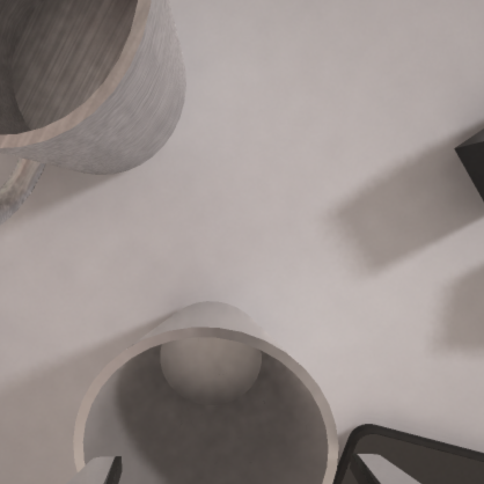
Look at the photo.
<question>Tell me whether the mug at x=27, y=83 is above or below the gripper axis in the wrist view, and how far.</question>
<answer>up 12.2 cm</answer>
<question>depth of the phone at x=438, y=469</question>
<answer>21.6 cm</answer>
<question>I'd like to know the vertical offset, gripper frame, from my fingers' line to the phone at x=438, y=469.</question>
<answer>down 5.7 cm</answer>
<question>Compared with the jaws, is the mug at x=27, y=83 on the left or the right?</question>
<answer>left</answer>
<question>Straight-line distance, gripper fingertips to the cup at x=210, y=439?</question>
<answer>7.0 cm</answer>
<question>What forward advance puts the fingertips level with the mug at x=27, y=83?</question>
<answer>9.5 cm</answer>
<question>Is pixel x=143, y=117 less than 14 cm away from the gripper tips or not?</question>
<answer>yes</answer>
